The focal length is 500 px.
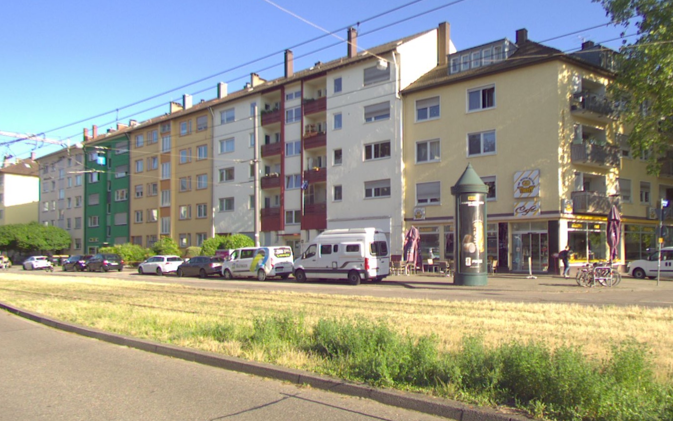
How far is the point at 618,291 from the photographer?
1913cm

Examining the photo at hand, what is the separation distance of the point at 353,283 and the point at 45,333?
53.5 ft

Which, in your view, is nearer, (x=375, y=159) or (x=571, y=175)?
(x=571, y=175)

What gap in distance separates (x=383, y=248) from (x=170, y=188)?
35.1m

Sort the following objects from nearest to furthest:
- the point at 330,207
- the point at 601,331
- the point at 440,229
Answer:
the point at 601,331, the point at 440,229, the point at 330,207

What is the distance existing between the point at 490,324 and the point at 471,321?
63 cm

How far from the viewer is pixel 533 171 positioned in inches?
1137

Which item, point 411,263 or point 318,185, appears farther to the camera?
point 318,185

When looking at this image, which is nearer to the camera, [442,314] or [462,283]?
[442,314]

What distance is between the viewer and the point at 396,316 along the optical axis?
425 inches

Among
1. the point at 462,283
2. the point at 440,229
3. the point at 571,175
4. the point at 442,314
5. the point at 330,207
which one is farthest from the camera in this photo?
the point at 330,207

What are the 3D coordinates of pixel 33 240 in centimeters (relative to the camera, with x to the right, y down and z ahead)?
(-3822, 376, 6635)

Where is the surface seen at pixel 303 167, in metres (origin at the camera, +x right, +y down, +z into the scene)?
(-2.61, -3.43, 41.69)

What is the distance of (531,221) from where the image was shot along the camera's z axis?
2886 centimetres

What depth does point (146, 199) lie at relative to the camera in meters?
58.4

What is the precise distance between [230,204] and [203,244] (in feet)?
17.5

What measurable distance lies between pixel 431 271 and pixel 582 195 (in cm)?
1056

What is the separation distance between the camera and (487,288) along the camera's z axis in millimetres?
20897

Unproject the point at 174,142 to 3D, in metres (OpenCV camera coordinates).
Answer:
(-17.09, -6.95, 54.89)

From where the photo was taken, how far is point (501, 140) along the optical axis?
100 ft

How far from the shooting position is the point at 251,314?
11530 millimetres

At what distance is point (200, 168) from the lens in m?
51.3

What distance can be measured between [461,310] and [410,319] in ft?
7.27
